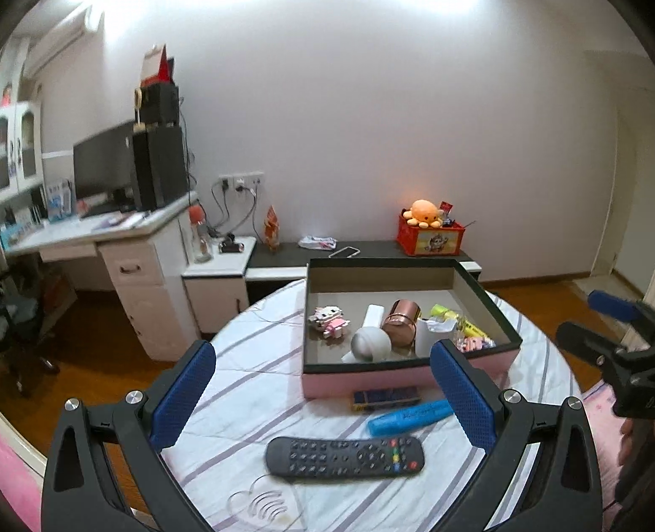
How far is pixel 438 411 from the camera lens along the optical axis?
235mm

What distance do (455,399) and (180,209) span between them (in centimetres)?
122.9

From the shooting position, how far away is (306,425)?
0.768 ft

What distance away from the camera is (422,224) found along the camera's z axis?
1.222 meters

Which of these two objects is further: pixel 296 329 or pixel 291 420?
pixel 296 329

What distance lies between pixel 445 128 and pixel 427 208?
50.3 centimetres

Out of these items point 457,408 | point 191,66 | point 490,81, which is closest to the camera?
point 457,408

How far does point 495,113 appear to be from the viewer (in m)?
1.143

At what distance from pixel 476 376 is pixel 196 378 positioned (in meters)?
0.105

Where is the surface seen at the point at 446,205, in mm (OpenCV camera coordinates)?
(696, -353, 1382)

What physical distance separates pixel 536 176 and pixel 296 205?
67.31 inches

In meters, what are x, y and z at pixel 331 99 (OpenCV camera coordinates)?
(0.024, -0.822, 1.098)

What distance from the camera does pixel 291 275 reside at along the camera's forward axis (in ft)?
3.688

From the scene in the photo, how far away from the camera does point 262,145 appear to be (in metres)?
1.177

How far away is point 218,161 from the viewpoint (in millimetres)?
1186

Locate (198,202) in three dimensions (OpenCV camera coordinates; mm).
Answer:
(-697, -344, 1253)

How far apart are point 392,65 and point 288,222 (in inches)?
40.92

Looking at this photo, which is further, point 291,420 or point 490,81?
point 490,81

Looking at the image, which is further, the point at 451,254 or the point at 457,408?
the point at 451,254

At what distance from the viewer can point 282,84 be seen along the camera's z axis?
1.037 metres

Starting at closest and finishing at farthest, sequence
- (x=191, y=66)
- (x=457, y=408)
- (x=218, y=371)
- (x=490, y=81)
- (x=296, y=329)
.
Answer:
(x=457, y=408) → (x=218, y=371) → (x=296, y=329) → (x=191, y=66) → (x=490, y=81)

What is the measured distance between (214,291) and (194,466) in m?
1.001

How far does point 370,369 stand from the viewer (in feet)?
0.818
